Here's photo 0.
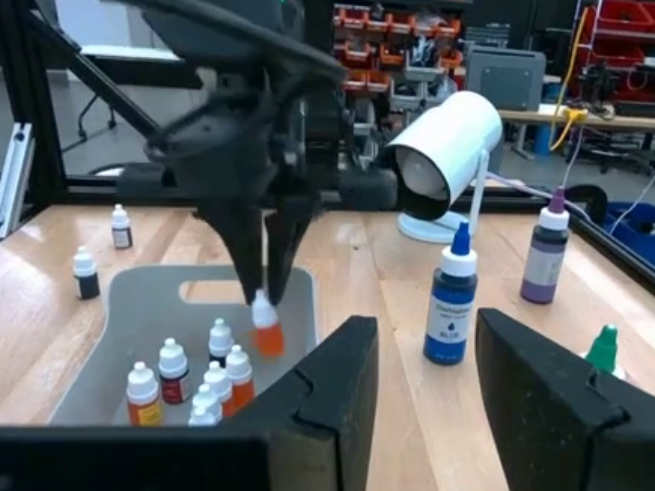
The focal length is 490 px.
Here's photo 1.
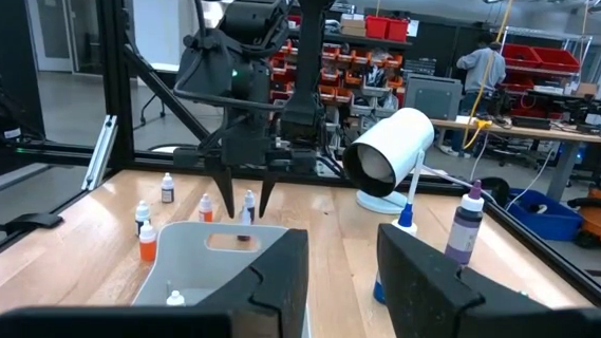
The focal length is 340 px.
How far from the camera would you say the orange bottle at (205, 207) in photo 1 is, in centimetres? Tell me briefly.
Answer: 49.6 centimetres or so.
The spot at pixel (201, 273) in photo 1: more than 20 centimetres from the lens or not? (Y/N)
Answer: Y
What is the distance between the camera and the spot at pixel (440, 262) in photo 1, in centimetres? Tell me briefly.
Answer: Looks like 7.6 centimetres.
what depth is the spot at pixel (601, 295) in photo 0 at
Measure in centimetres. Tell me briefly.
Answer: Around 47.1 centimetres.
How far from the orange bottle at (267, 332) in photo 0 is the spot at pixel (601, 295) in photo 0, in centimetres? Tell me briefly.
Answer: Close to 34.3 centimetres.
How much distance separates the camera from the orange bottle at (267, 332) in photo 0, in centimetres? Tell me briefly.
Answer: Estimated at 35.1 centimetres.
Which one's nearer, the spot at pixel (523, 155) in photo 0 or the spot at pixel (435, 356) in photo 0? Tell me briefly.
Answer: The closer one is the spot at pixel (435, 356) in photo 0.
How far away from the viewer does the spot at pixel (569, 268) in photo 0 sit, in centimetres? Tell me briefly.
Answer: The depth is 52.7 centimetres.
